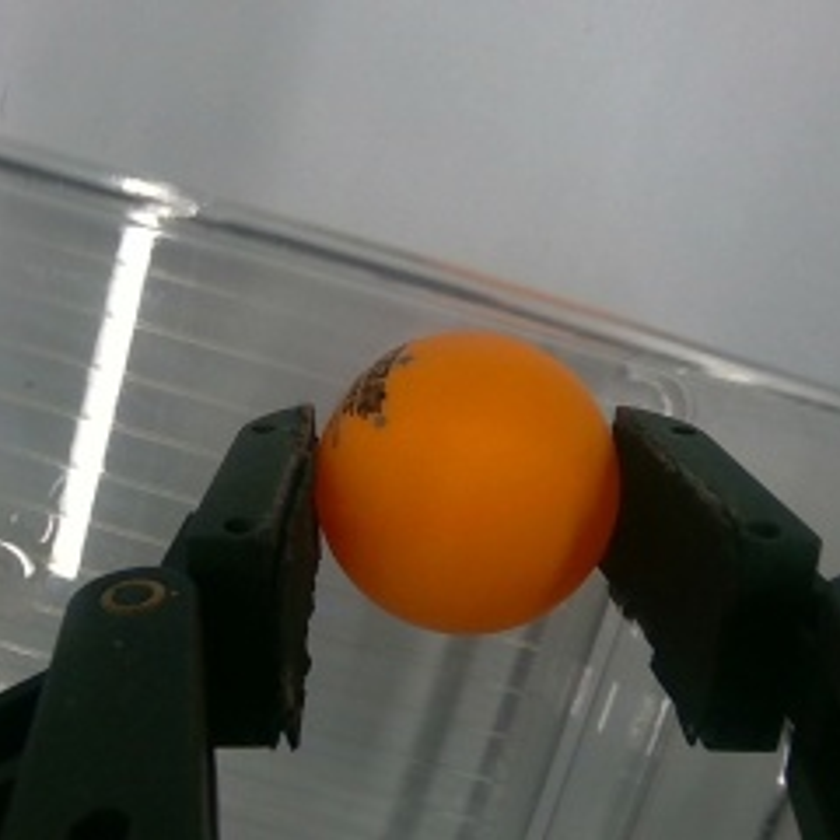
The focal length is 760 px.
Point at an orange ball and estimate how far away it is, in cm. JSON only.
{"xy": [467, 481], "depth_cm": 7.5}
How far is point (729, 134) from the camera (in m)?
0.143
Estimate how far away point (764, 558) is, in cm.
6.7
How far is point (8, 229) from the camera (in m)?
0.149
